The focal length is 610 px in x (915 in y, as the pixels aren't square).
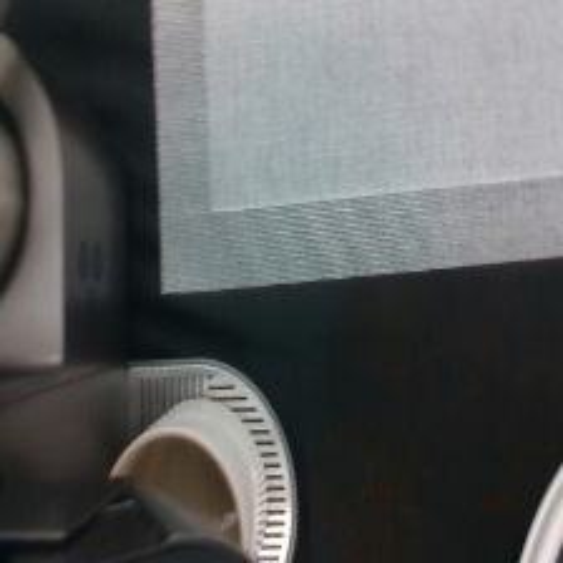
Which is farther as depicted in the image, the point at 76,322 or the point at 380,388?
the point at 380,388

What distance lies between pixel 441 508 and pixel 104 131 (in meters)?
0.328

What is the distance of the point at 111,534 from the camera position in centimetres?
23.7

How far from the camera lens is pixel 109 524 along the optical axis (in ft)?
0.802

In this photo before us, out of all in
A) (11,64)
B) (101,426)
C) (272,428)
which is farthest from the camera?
(272,428)

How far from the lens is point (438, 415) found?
47.8 centimetres

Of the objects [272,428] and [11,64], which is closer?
[11,64]

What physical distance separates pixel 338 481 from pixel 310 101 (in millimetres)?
200

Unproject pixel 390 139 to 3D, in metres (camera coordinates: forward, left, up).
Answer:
(0.485, -0.079, 0.075)

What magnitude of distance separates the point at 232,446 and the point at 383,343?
0.135 meters

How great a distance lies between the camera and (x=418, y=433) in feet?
1.571

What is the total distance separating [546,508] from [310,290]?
0.206 metres

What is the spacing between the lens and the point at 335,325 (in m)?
0.484

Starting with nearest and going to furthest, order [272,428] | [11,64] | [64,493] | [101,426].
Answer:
[64,493]
[11,64]
[101,426]
[272,428]

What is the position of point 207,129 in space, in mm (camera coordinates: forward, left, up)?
(493, 66, 81)

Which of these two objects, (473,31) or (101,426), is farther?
(473,31)

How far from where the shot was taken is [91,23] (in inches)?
19.61

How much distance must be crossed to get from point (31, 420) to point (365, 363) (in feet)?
0.812

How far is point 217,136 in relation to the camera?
49.3 centimetres

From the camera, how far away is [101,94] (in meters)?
0.496

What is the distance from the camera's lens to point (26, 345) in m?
0.359

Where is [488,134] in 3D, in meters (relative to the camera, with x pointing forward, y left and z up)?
(0.481, -0.153, 0.076)

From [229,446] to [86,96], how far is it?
227mm
